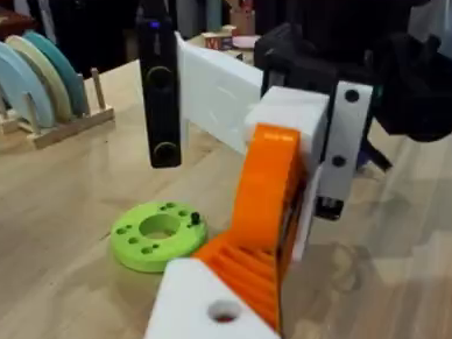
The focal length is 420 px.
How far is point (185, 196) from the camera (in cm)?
48.4
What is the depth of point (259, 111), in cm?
19.3
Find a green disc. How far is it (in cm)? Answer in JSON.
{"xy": [157, 234], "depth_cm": 42.0}
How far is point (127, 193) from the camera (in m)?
0.479
